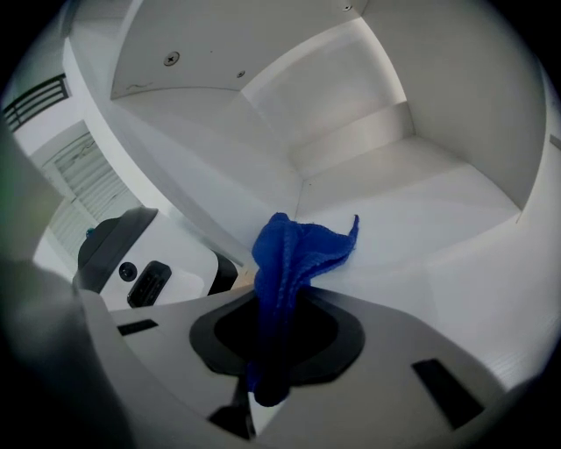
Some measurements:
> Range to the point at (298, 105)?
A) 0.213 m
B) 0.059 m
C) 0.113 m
A) 0.213 m
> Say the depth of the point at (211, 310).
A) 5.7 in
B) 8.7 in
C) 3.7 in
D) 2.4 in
D) 2.4 in
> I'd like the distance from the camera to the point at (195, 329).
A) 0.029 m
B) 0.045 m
B) 0.045 m
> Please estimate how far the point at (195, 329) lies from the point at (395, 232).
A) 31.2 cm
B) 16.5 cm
B) 16.5 cm
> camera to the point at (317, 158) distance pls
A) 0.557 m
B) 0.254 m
B) 0.254 m
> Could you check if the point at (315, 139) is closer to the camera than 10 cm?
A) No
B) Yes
A) No
